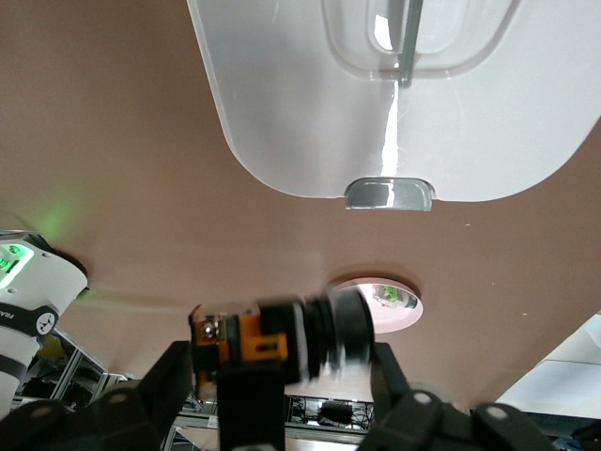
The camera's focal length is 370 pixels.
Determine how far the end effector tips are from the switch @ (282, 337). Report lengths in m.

0.029 m from the fingertips.

